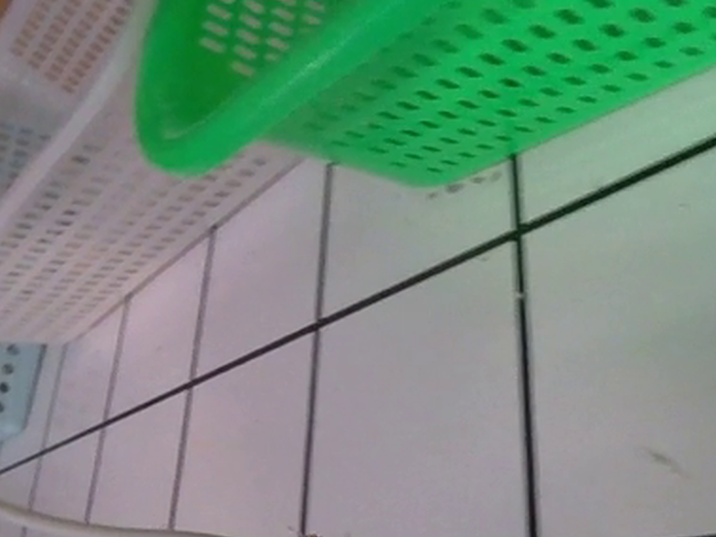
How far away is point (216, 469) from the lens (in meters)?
0.321

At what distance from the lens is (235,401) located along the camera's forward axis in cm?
32.9

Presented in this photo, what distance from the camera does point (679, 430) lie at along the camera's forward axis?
171mm

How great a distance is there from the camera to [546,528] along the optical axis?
187 mm

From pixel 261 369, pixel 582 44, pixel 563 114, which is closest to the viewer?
pixel 582 44

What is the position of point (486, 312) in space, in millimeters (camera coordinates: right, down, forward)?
(40, 14, 233)

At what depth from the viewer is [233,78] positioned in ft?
0.883

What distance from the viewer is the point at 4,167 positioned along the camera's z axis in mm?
567

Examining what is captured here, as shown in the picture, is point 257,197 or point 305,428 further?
point 257,197

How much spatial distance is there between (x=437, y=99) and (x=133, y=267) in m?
0.270

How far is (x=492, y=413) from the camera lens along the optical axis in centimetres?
21.6

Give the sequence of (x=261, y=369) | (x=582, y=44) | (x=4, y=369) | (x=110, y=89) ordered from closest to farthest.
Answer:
(x=582, y=44)
(x=110, y=89)
(x=261, y=369)
(x=4, y=369)

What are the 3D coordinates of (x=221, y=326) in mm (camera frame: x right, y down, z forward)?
(-66, 29, 364)

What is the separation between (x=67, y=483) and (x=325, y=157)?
315 millimetres

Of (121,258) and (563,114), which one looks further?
(121,258)

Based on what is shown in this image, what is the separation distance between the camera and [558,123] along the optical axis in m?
0.221

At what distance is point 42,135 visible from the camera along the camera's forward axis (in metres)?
0.595

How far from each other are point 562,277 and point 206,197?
20.5 centimetres

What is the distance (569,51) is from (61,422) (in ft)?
1.396

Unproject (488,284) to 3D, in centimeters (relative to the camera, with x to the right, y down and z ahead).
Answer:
(4.1, 0.5, 23.8)

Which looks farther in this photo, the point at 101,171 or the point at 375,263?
the point at 101,171

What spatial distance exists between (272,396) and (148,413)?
0.382 ft

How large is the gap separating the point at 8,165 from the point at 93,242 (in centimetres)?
23.2
